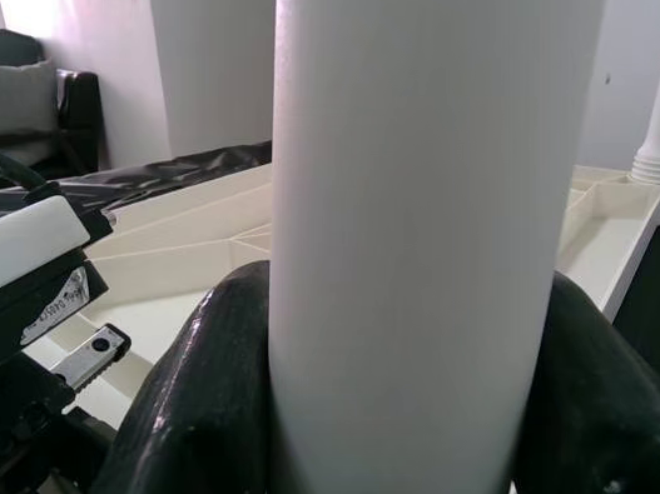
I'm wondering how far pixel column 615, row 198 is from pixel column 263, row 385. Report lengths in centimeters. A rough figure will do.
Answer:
46cm
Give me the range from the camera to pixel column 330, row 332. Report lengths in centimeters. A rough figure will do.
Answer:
6cm
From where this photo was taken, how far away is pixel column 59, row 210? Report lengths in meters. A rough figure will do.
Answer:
0.12m
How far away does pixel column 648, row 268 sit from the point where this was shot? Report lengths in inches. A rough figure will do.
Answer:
16in
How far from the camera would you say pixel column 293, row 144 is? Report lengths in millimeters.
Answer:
58mm
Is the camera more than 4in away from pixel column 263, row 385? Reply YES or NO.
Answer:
NO
